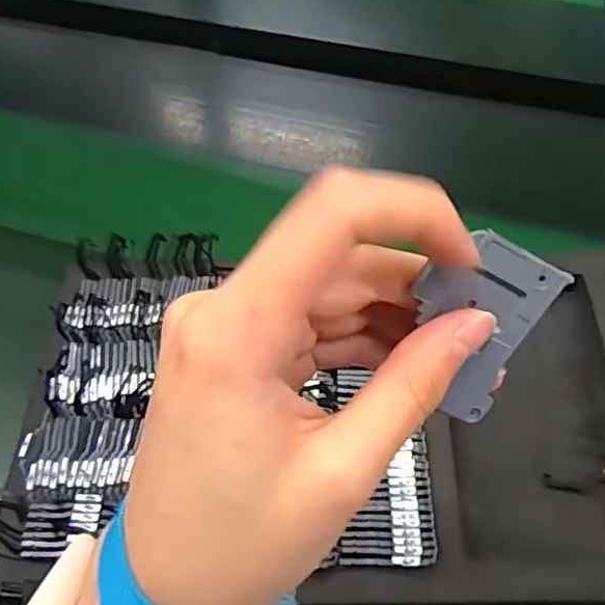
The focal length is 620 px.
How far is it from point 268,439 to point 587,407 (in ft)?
1.011

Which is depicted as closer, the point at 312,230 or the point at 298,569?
the point at 312,230

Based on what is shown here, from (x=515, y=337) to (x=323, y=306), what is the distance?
0.171ft

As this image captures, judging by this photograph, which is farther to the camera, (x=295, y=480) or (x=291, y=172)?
(x=291, y=172)

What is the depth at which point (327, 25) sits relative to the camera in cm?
96.4

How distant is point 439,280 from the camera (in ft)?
0.504

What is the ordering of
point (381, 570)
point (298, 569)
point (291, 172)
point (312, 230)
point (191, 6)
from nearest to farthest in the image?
point (312, 230)
point (298, 569)
point (381, 570)
point (291, 172)
point (191, 6)

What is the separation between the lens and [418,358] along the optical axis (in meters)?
0.146

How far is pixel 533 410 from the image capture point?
38.2 centimetres

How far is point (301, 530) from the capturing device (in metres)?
0.136

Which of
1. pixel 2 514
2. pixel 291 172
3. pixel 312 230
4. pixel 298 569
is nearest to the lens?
pixel 312 230

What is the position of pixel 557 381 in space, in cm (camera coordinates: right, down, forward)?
(16.4, 5.1, 38.9)

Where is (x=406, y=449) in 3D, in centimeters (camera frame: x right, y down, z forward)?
(5.6, 8.0, 33.2)

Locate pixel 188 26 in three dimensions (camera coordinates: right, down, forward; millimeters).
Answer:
(-122, -297, 670)

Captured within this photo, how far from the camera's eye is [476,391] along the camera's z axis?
0.547 ft

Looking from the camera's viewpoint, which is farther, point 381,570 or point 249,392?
point 381,570

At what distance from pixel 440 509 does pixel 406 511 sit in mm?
23

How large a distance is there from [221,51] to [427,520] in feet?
1.870

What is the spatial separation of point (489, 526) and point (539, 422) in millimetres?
79

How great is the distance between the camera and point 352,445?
5.43 inches

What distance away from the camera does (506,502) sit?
344mm

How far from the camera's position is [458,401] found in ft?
0.546

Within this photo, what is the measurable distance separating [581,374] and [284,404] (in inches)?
12.24
